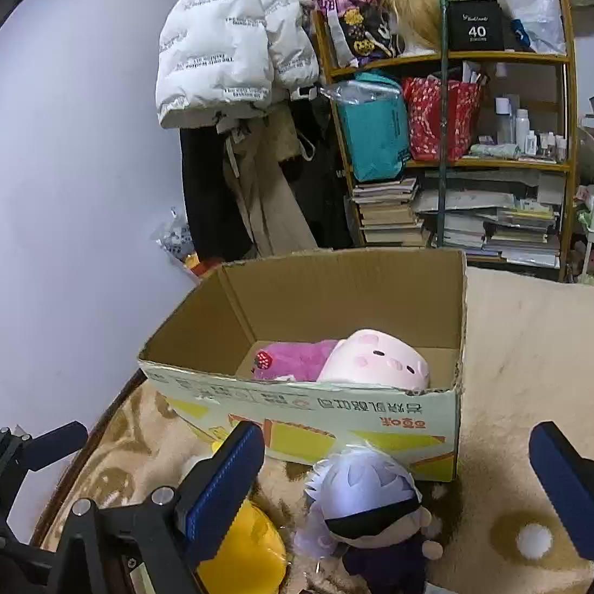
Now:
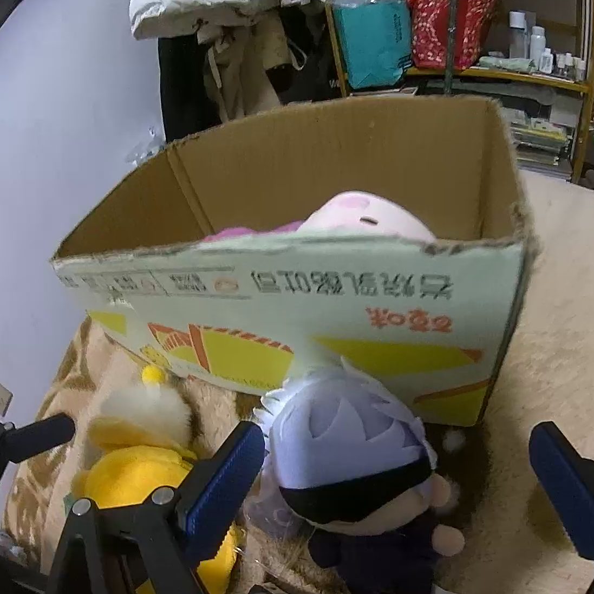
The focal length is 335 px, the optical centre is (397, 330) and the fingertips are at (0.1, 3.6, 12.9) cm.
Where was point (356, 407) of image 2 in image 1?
[375, 468]
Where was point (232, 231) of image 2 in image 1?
[281, 351]
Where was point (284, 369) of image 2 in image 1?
[328, 447]
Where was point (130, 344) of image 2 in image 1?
[201, 424]
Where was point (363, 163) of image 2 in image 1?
[372, 296]
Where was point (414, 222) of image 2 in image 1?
[408, 348]
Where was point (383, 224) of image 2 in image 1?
[388, 355]
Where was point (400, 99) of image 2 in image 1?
[399, 252]
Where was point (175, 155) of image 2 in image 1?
[224, 275]
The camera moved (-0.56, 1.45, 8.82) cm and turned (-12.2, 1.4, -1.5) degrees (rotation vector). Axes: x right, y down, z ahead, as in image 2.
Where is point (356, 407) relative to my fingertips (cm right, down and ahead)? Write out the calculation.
Match in image 1: (375, 468)
Lens distortion: too large to triangulate
Estimated depth ≈ 10.8 cm
Right of the camera = (x - centre x) · depth / focal length = (356 - 397) · 10.8 / 335 = -1.3 cm
Down from the camera = (y - centre y) · depth / focal length = (407 - 330) · 10.8 / 335 = 2.5 cm
Offset = (right, down, depth) - fingertips = (-1.3, 2.5, 10.8) - (0.1, 3.6, 12.9) = (-1.4, -1.1, -2.1) cm
Would closing now pinch that exact spot? maybe
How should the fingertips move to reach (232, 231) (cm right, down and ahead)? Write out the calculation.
Match in image 1: (281, 351)
Lens distortion: too large to triangulate
Estimated depth ≈ 19.2 cm
Right of the camera ≈ -10.7 cm
Down from the camera ≈ -6.4 cm
Offset = (right, down, depth) - fingertips = (-10.7, -6.4, 19.2) - (0.1, 3.6, 12.9) = (-10.8, -10.0, 6.3) cm
Would closing now pinch that exact spot? no
